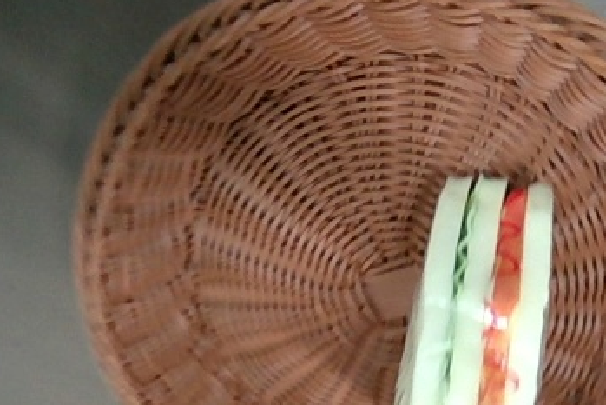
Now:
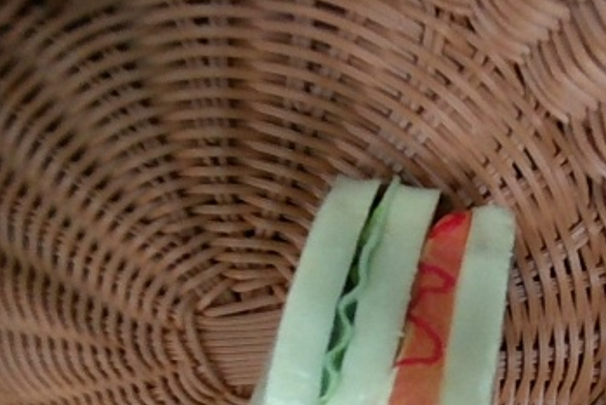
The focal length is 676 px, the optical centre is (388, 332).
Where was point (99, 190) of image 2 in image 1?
[301, 203]
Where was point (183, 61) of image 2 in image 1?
[351, 122]
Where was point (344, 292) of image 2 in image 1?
[459, 240]
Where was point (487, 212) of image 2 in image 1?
[536, 189]
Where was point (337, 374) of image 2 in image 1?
[461, 284]
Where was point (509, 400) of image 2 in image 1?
[562, 311]
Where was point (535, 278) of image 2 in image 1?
[570, 228]
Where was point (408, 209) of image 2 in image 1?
[490, 191]
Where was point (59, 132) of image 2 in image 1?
[277, 172]
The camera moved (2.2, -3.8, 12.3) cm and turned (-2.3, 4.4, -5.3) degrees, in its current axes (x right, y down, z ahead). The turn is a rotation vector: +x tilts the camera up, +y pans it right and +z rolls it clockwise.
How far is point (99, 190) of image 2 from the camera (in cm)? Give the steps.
Same point in image 1: (301, 203)
Lens distortion: small
Without the rotation = (301, 203) rotated by (2.3, -4.4, 5.3) degrees = (261, 163)
Parallax in x = 261 − 99 = 162 px
Pixels from centre = 261 − 388 = -127 px
Depth = (focal length × move right − pixels from centre × move ahead) ÷ parallax = (676 × 2.2 − (-127) × 12.3) ÷ 162 = (1487.2 − (-1562.1)) ÷ 162 = 3049.3 ÷ 162 = 18.8 cm
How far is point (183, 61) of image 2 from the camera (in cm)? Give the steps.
Same point in image 1: (351, 122)
Lens distortion: small
Without the rotation = (351, 122) rotated by (2.3, -4.4, 5.3) degrees = (319, 85)
Parallax in x = 319 − 183 = 136 px
Pixels from centre = 319 − 388 = -69 px
Depth = (focal length × move right − pixels from centre × move ahead) ÷ parallax = (676 × 2.2 − (-69) × 12.3) ÷ 136 = (1487.2 − (-848.7)) ÷ 136 = 2335.9 ÷ 136 = 17.2 cm
